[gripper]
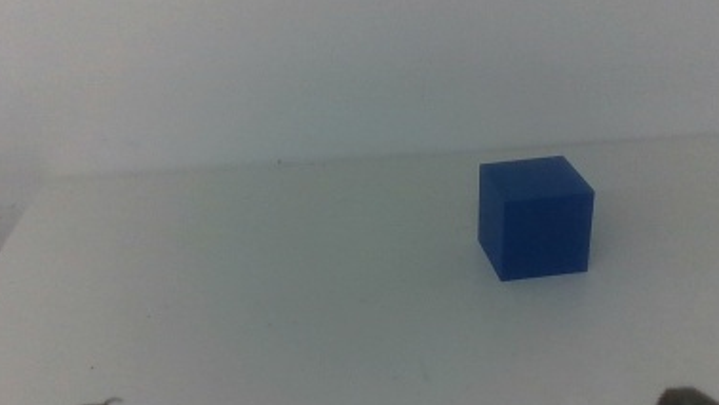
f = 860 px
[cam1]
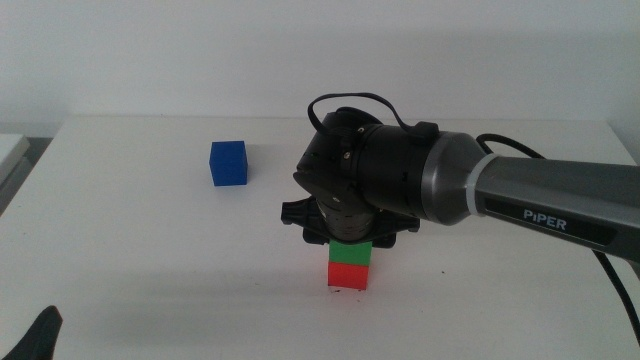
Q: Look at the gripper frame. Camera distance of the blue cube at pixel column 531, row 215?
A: 0.456m from the camera.
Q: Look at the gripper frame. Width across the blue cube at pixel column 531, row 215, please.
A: About 0.064m across.
